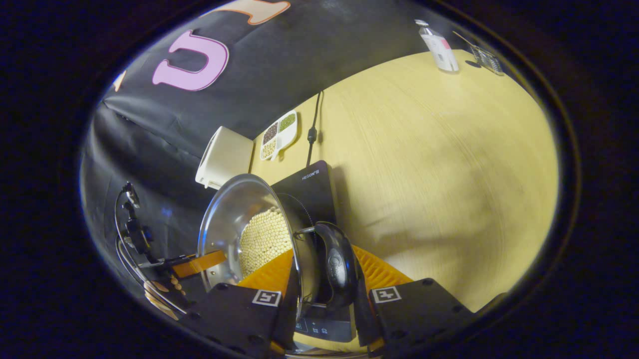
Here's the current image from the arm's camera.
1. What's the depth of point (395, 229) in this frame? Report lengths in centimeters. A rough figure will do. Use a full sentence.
Point (395, 229) is at a depth of 20 cm.
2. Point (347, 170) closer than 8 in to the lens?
Nope
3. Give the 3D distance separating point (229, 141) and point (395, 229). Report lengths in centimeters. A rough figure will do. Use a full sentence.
The actual distance between point (229, 141) and point (395, 229) is close to 58 cm.
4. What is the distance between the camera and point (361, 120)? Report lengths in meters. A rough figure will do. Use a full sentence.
In this image, the depth of point (361, 120) is roughly 0.31 m.
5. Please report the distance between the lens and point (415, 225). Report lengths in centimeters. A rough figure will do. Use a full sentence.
In camera coordinates, point (415, 225) has a depth of 18 cm.
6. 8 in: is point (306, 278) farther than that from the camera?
Nope
